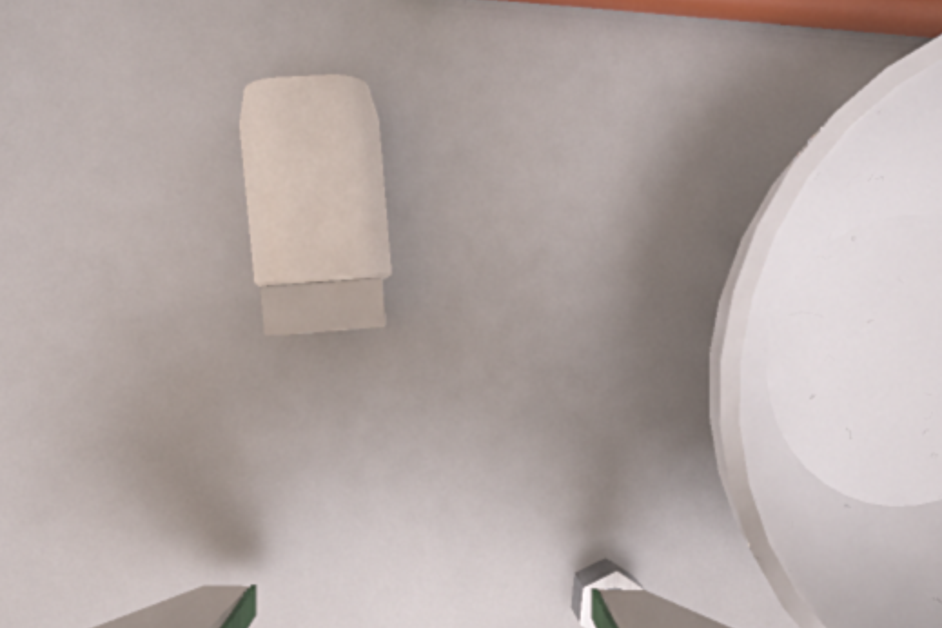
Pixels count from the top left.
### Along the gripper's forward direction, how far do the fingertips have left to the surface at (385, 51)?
0.01 m

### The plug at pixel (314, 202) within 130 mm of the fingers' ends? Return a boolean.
true

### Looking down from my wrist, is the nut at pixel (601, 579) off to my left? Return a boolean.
false

